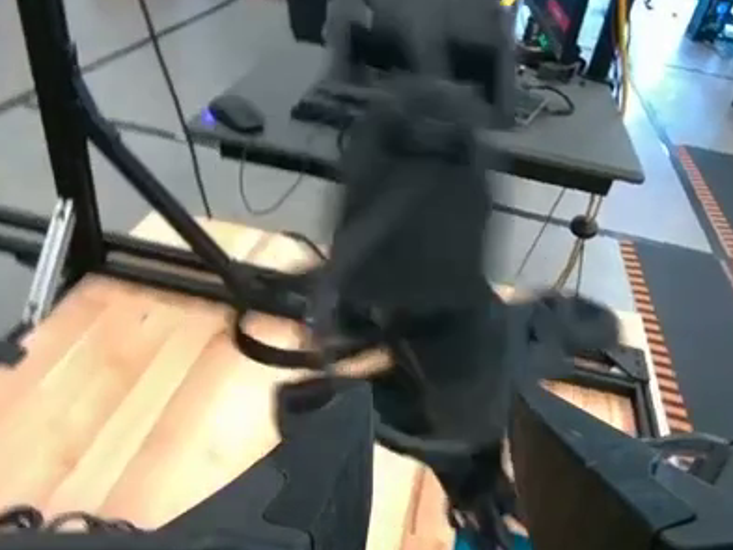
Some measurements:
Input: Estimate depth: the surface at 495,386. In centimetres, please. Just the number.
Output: 25.0
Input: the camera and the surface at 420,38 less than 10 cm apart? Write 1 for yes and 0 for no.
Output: 0
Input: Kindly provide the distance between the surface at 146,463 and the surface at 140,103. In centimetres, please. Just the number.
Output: 316.3
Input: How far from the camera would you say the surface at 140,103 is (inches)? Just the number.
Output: 133.0
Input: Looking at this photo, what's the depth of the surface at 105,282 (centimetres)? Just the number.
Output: 80.9
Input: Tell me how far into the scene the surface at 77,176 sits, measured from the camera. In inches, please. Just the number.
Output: 28.9
